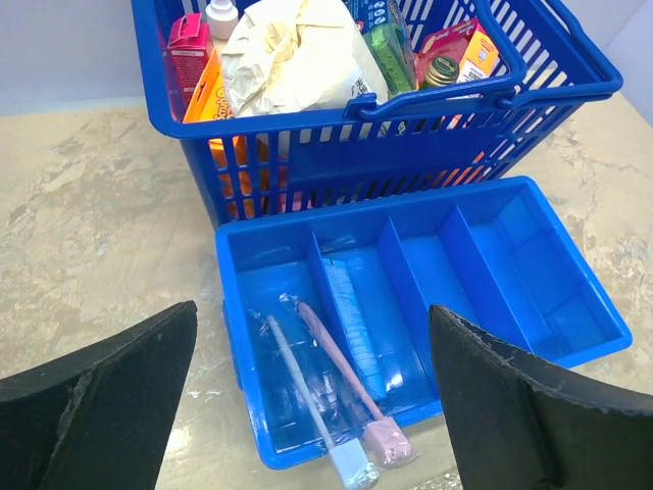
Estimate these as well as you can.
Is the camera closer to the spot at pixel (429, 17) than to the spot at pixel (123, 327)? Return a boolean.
false
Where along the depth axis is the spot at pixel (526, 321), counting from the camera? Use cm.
44.4 centimetres
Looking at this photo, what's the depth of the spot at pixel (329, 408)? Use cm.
35.7 centimetres
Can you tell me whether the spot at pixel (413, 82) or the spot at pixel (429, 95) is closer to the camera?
the spot at pixel (429, 95)
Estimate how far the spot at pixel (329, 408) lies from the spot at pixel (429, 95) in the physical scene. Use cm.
27.3 centimetres
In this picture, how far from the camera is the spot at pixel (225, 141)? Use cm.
27.4 centimetres
